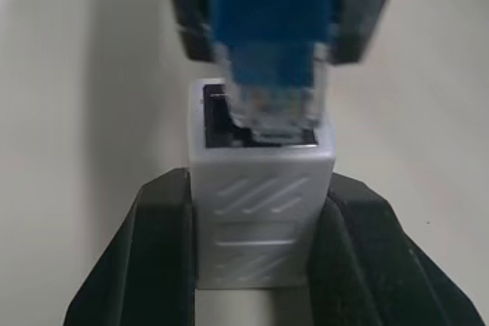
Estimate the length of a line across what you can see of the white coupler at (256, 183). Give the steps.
Real span ≈ 1.9 cm
Endpoints: (191, 183), (328, 183)
Span in the image = 328 − 191 = 137 px
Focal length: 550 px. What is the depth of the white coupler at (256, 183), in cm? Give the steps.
Depth = focal length × real span / span in the image = 550 × 1.9 / 137 = 7.6 cm
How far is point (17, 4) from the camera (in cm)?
16.6
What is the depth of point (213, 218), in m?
0.082
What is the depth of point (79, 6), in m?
0.167
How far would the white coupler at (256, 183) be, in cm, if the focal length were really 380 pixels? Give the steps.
Depth = focal length × real span / span in the image = 380 × 1.9 / 137 = 5.3 cm
